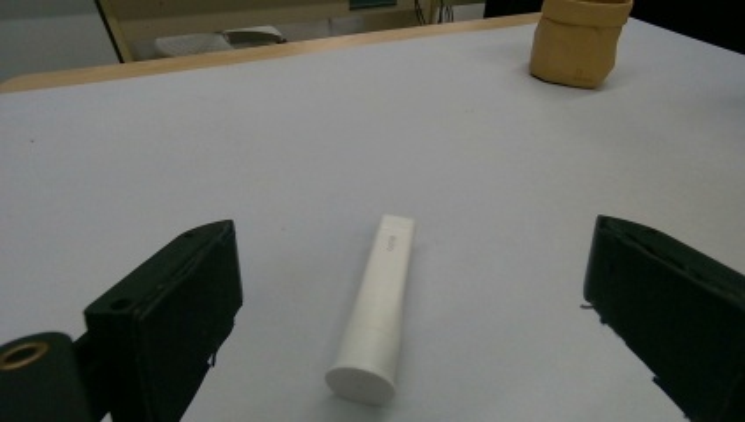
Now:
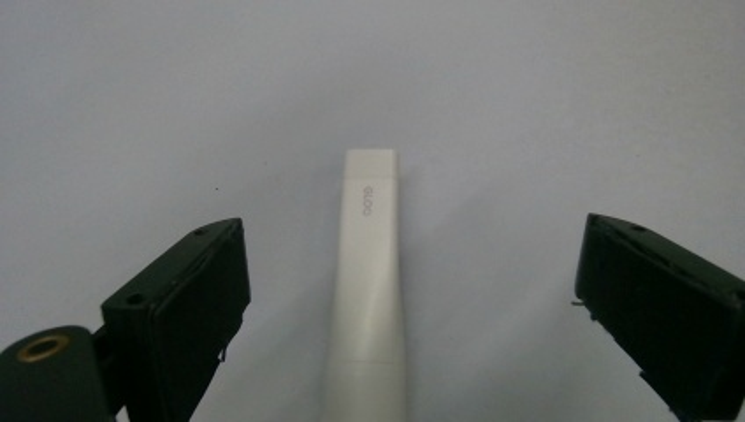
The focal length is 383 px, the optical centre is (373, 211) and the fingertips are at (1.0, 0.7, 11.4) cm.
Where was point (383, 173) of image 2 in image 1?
[405, 229]
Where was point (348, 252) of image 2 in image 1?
[373, 268]
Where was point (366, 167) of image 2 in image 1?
[394, 225]
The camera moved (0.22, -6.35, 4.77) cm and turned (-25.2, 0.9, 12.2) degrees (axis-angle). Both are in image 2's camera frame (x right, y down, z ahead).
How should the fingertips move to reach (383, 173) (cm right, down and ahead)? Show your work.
Match in image 1: (405, 229)
Lens distortion: small
Without the rotation = (405, 229) rotated by (25.2, -0.9, -12.2) degrees = (386, 46)
Disparity in y = 46 - 173 = -127 px
Pixels from centre = 46 - 211 = -165 px
Depth = (focal length * move down - pixels from centre * move ahead) / disparity = (383 * (-6.35) - (-165) * 4.77) / (-127) = (-2432.05 - (-787.05)) / (-127) = -1645 / (-127) = 13.0 cm
Right of the camera = (x - centre x) * depth / focal length = (383 - 373) * 13.0 / 383 = 0.3 cm
Down from the camera = (y - centre y) * depth / focal length = (173 - 211) * 13.0 / 383 = -1.3 cm
From the fingertips = (right, down, depth) - fingertips = (0.3, -1.3, 13.0) - (1.0, 0.7, 11.4) = (-0.7, -2.0, 1.6) cm
Between the fingers? no
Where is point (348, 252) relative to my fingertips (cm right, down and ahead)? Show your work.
Match in image 1: (373, 268)
Lens distortion: small
Without the rotation = (373, 268) rotated by (25.2, -0.9, -12.2) degrees = (361, 96)
Disparity in y = 96 - 252 = -156 px
Pixels from centre = 96 - 211 = -115 px
Depth = (focal length * move down - pixels from centre * move ahead) / disparity = (383 * (-6.35) - (-115) * 4.77) / (-156) = (-2432.05 - (-548.55)) / (-156) = -1883.5 / (-156) = 12.1 cm
Right of the camera = (x - centre x) * depth / focal length = (348 - 373) * 12.1 / 383 = -0.8 cm
Down from the camera = (y - centre y) * depth / focal length = (252 - 211) * 12.1 / 383 = 1.3 cm
From the fingertips = (right, down, depth) - fingertips = (-0.8, 1.3, 12.1) - (1.0, 0.7, 11.4) = (-1.8, 0.6, 0.7) cm
Between the fingers? maybe
